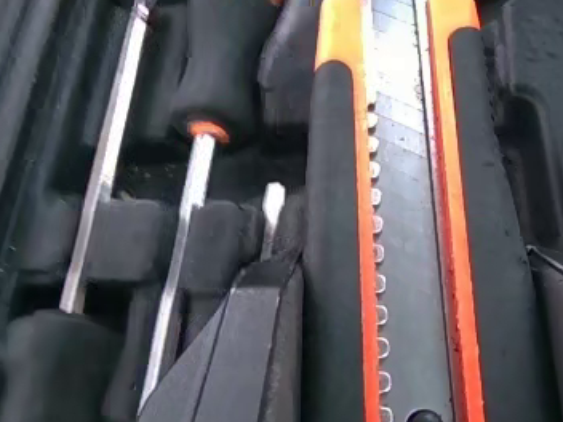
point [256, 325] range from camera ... 2.9 in.
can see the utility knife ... True.
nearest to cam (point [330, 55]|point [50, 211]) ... Point [330, 55].
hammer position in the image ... Hammer not found.
